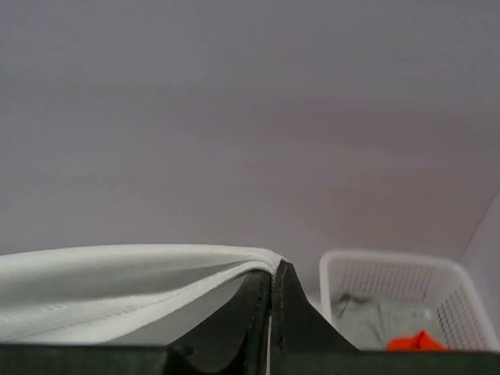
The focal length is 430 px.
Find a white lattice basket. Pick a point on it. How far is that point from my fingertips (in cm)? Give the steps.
Where the fingertips would meet: pixel (274, 273), depth ≈ 14.9 cm
White lattice basket: pixel (434, 283), depth ≈ 77.1 cm
Ahead = object depth − fingertip depth = 77.1 − 14.9 = 62.2 cm
Right of the fingertips ≈ 26.3 cm
Down from the fingertips ≈ 8.9 cm
Distance = √(ahead² + right² + down²) = √(62.2² + 26.3² + 8.9²) = 68.1 cm
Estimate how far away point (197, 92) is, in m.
0.549
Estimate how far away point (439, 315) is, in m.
0.774
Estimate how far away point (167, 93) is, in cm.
54.8
